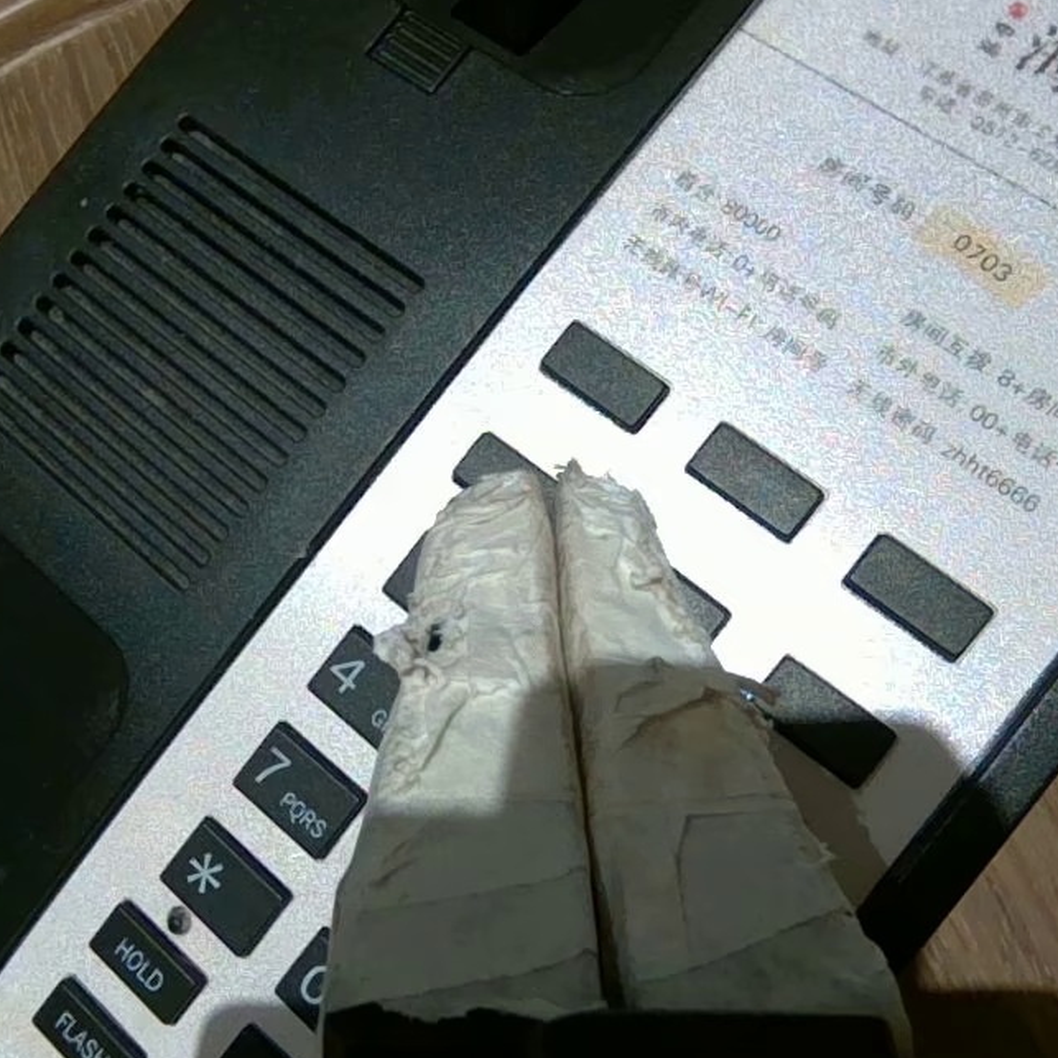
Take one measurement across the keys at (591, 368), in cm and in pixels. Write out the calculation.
Actual size ≈ 1.5 cm
Edge pixels: (555, 343), (653, 412)
Apparent size = √((653 − 555)² + (412 − 343)²) = 120 px
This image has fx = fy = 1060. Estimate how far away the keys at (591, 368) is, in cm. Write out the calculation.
Depth = focal length × actual size ÷ apparent size = 1060 × 1.5 ÷ 120 = 13.2 cm
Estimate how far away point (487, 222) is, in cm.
13.9
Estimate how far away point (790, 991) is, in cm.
6.8
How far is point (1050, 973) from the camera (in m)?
0.152
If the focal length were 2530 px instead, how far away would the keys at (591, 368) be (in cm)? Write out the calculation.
Depth = focal length × actual size ÷ apparent size = 2530 × 1.5 ÷ 120 = 31.6 cm
